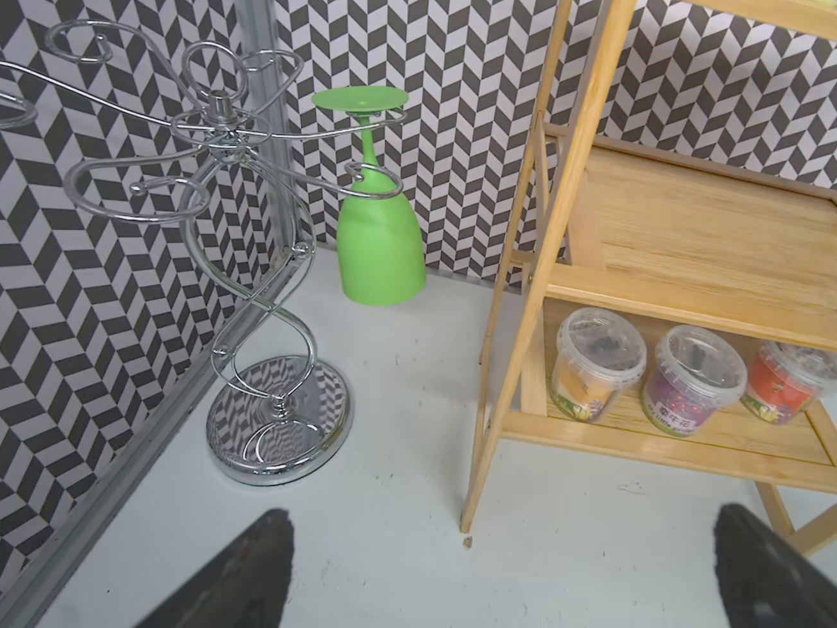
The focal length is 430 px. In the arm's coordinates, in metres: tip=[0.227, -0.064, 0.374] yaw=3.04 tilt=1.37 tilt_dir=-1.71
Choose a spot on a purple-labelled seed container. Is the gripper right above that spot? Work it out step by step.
Purple-labelled seed container: pixel (699, 379)
Spot straight below the gripper: below the picture
Error right in the picture ≈ 0.198 m
Error up in the picture ≈ 0.167 m
Picture right, in the arm's axes = (cos(yaw), sin(yaw)) = (cos(3.04), sin(3.04)) = (-0.995, 0.101)
Picture up, in the arm's axes = (-sin(yaw), cos(yaw)) = (-0.101, -0.995)
Move = error right * picture right + error up * picture up = 0.198 * (-0.995, 0.101) + 0.167 * (-0.101, -0.995) = (-0.214, -0.146) m
Goal = tip + move = (0.227, -0.064) + (-0.214, -0.146) = (0.013, -0.210) m
Length of the move = sqrt((-0.214)^2 + (-0.146)^2) = 0.259 m
Lined up (within 0.02 m)? 0.259 >= 0.02, so no
